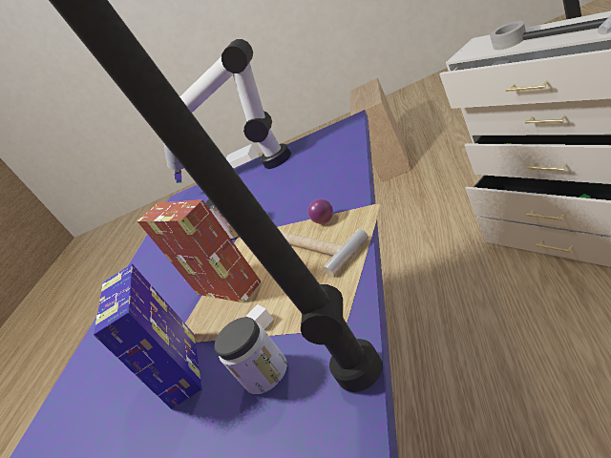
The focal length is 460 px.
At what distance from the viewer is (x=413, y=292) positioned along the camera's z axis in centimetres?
208.2

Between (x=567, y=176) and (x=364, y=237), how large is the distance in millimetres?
1134

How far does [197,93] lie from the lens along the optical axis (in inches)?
53.76

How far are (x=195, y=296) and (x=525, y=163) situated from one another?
1.34 m

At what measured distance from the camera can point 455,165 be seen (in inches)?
107.78

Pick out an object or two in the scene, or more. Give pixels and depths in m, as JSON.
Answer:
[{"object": "ball", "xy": [320, 211], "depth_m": 1.013}, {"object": "hammer", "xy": [330, 248], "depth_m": 0.915}, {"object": "box", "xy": [200, 249], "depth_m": 0.885}, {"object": "jar", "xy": [250, 355], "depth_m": 0.686}]

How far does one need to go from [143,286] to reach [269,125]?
75.5 centimetres

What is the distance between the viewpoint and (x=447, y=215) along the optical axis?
7.895 ft

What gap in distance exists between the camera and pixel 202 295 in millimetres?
1052

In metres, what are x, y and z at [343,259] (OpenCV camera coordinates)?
(0.071, 0.057, 0.878)

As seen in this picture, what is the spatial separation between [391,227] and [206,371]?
1854mm

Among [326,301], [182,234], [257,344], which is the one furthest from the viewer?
[182,234]

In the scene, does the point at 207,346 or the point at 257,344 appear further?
the point at 207,346

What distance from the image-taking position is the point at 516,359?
1597 millimetres

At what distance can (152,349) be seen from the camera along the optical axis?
0.74m

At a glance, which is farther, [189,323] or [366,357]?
[189,323]

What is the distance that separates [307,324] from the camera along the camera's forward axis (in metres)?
0.58

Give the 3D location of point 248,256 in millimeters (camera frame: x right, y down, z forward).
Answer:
(-134, 64, 1097)
